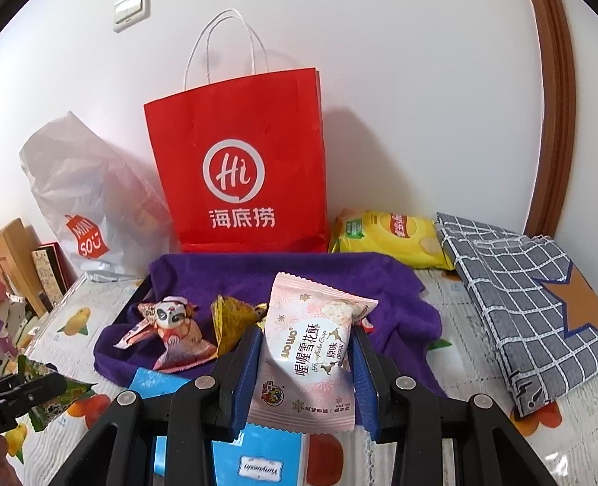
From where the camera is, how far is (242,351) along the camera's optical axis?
92mm

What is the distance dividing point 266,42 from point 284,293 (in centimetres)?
40.4

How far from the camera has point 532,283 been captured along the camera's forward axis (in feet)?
0.923

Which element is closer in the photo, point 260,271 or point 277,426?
point 277,426

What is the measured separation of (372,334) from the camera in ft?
0.822

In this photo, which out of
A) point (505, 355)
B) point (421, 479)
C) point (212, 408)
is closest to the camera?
point (421, 479)

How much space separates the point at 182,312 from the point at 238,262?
13.2cm

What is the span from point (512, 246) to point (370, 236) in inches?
10.73

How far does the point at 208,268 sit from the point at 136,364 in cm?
17.4

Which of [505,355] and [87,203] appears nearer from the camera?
[505,355]

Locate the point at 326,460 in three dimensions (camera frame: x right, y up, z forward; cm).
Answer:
(2.1, -17.3, 16.0)

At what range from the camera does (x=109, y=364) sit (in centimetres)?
20.9

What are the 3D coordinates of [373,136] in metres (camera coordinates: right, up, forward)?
(0.118, 0.174, 0.397)

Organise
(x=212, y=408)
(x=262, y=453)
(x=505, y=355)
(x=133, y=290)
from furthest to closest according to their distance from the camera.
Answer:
(x=133, y=290), (x=505, y=355), (x=262, y=453), (x=212, y=408)

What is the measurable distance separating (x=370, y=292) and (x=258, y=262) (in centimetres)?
15.7

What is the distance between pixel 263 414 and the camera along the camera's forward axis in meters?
0.090

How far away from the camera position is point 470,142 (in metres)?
0.374

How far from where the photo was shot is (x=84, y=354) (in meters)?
0.256

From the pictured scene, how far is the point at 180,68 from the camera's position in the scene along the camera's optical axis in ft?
1.165

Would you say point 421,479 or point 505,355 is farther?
point 505,355

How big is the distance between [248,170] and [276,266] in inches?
5.27

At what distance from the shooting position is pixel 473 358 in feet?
0.719

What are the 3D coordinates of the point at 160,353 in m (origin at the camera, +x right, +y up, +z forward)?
(-0.165, -0.126, 0.263)
